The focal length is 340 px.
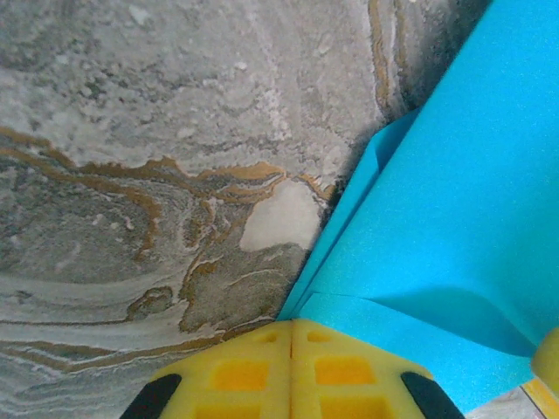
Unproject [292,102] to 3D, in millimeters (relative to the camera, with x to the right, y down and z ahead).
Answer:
(2, -21, 68)

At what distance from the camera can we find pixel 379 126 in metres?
0.08

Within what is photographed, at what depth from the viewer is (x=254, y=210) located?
7.4cm

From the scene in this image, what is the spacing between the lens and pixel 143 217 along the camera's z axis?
0.06m

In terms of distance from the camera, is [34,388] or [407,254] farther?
[407,254]

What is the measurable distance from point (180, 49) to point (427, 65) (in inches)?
2.17

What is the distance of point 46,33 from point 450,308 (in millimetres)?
123

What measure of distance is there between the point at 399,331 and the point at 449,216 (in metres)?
0.04

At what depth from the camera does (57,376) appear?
0.228 ft

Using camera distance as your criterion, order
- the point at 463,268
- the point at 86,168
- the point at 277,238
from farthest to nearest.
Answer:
the point at 463,268
the point at 277,238
the point at 86,168

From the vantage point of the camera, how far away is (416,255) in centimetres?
9.7

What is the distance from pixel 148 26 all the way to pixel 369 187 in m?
0.06

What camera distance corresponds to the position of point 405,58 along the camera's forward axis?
7.5 centimetres

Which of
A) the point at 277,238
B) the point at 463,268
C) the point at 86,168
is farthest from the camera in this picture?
the point at 463,268

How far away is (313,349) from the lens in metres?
0.07

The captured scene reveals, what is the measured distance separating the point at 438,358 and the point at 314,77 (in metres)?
0.10

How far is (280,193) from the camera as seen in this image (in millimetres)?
75

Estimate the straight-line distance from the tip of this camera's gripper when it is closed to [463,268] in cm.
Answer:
5.9

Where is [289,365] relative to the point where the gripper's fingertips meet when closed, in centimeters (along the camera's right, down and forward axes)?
(0.0, -0.5, -2.7)

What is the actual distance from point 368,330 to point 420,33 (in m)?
0.08

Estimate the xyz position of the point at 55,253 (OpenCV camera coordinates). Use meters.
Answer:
(-0.040, 0.008, 0.060)

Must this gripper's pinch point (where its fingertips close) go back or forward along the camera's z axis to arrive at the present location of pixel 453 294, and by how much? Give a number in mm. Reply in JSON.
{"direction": "forward", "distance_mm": 18}

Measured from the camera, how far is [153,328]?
0.245ft

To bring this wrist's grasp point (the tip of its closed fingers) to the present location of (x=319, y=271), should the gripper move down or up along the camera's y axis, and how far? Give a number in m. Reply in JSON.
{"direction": "up", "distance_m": 0.019}

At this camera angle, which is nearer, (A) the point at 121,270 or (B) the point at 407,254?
(A) the point at 121,270

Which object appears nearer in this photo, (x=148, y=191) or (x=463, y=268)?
(x=148, y=191)

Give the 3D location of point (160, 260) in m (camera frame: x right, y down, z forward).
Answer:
(-0.025, 0.010, 0.069)
